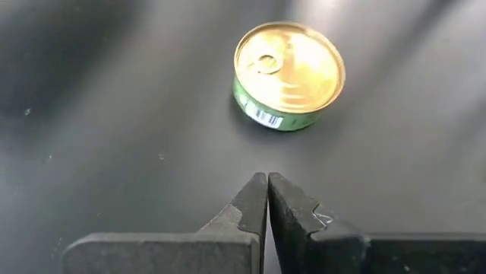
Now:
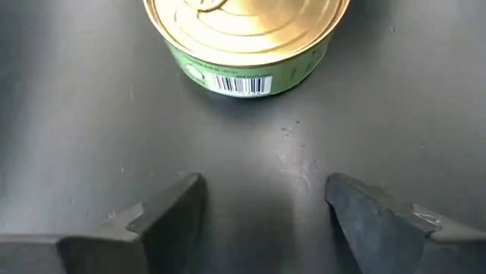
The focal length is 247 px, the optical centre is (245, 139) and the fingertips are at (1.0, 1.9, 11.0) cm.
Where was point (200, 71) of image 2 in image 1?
[247, 100]
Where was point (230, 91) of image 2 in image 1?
[256, 117]
